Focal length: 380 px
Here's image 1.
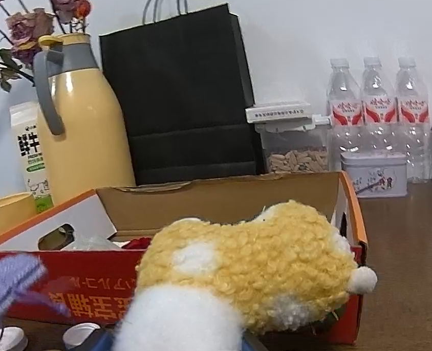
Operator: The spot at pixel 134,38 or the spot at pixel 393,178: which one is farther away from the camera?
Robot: spot at pixel 134,38
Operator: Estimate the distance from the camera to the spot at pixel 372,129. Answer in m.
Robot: 0.628
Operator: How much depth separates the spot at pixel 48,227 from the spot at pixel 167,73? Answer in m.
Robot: 0.234
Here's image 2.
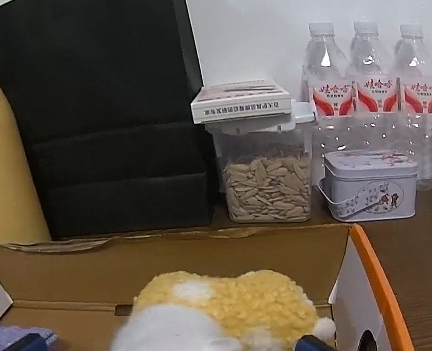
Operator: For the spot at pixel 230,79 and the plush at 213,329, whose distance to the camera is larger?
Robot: spot at pixel 230,79
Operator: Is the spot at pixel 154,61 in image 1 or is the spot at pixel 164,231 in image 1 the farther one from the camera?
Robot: spot at pixel 154,61 in image 1
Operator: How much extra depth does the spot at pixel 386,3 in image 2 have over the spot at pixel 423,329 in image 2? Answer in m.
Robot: 0.224
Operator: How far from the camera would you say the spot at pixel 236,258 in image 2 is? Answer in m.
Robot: 0.272
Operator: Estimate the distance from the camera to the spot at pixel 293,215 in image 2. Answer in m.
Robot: 0.425
